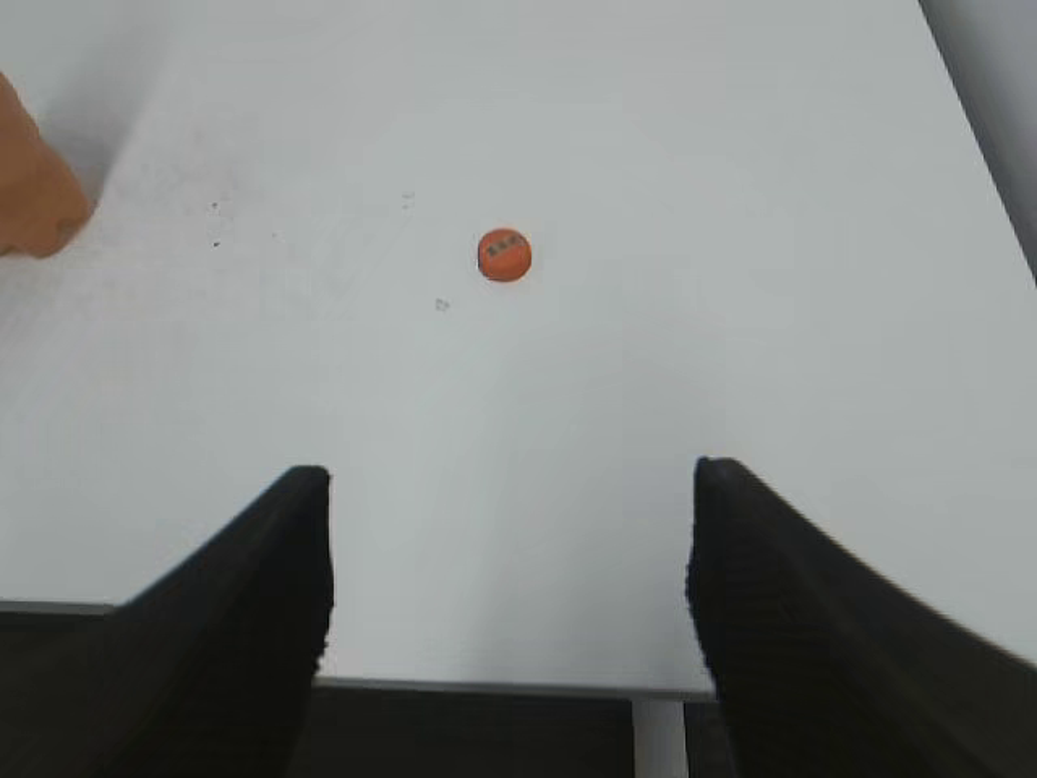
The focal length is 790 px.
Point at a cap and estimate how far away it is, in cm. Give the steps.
Pixel: (504, 253)
Edges: (477, 258), (530, 252)
Size in the image = sqrt((530 - 477)**2 + (258 - 252)**2) = 53 px
Physical size ~ 2.8 cm
Distance from the camera = focal length * physical size / size in the image = 790 * 2.8 / 53 = 41.7 cm
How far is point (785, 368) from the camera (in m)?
0.392
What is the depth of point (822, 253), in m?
0.433
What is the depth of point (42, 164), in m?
0.414
